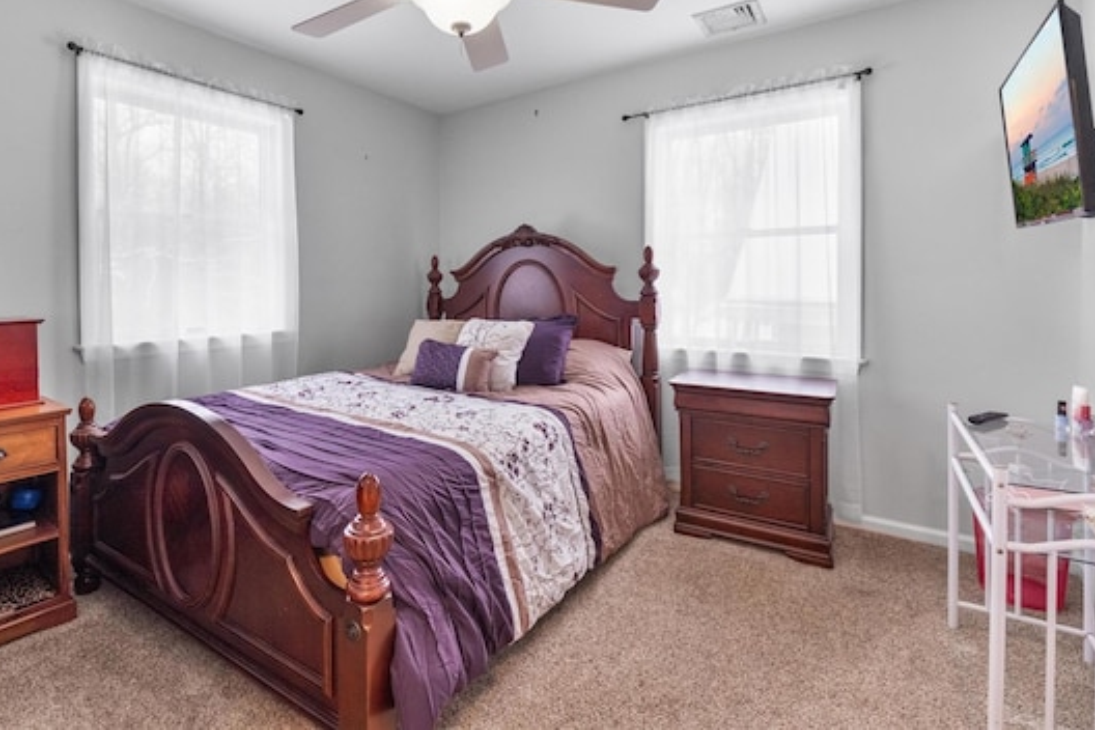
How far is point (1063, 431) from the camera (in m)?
1.790
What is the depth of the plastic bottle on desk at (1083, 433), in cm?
170.1
